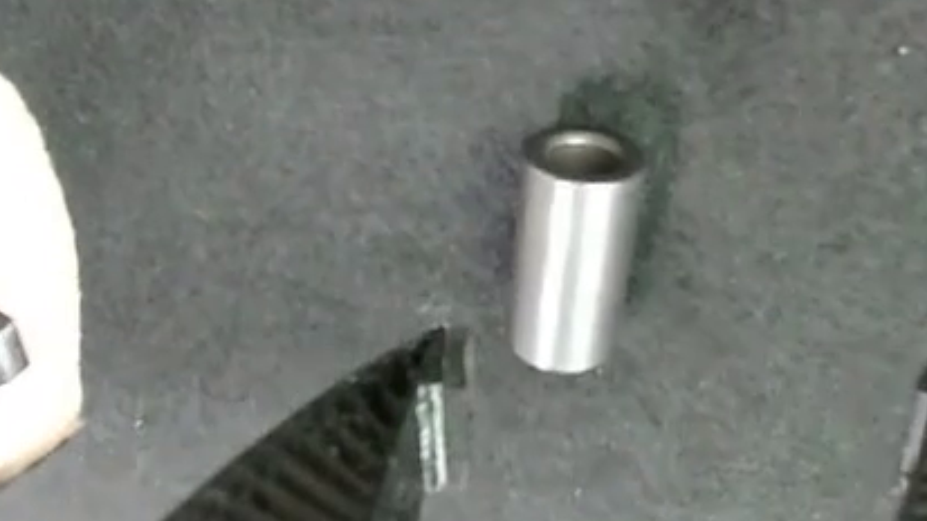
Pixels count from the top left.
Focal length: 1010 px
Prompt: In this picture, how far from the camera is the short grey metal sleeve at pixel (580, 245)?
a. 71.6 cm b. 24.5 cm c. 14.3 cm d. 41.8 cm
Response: c. 14.3 cm

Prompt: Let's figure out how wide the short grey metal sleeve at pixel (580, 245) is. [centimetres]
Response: 1.8 cm

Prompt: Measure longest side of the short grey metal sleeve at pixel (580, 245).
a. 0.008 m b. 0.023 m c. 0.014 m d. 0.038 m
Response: d. 0.038 m

